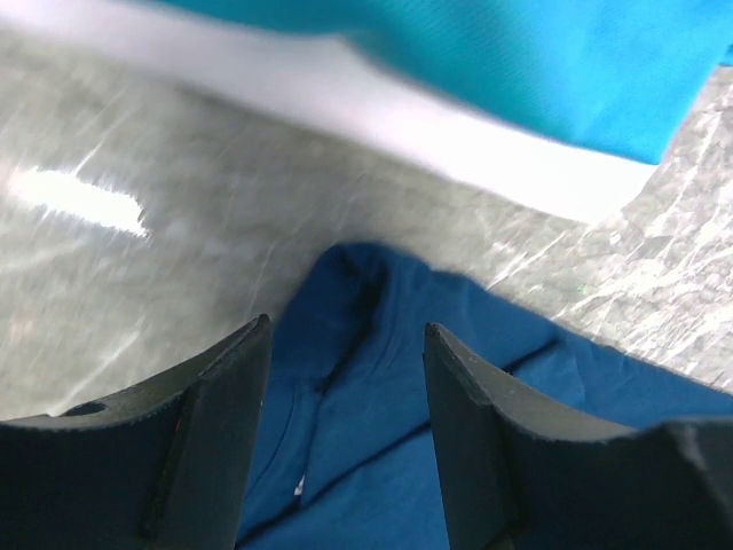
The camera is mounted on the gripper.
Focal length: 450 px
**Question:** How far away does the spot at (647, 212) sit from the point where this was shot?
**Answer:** about 22.6 centimeters

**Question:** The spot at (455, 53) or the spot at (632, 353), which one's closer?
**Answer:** the spot at (455, 53)

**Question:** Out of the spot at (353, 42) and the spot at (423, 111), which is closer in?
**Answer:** the spot at (353, 42)

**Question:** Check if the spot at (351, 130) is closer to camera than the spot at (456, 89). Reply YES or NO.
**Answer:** NO

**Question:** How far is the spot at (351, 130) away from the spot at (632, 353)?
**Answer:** about 23.4 centimeters

